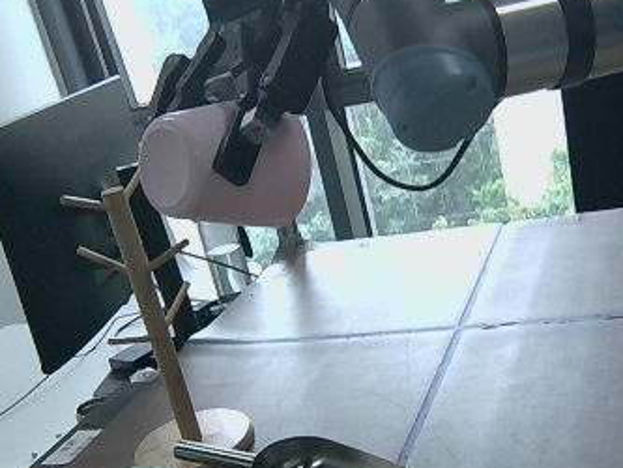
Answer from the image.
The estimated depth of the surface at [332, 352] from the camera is 41.7 inches.
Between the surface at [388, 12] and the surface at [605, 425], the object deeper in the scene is the surface at [605, 425].
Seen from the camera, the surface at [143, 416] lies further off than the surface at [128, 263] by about 8.0 inches.
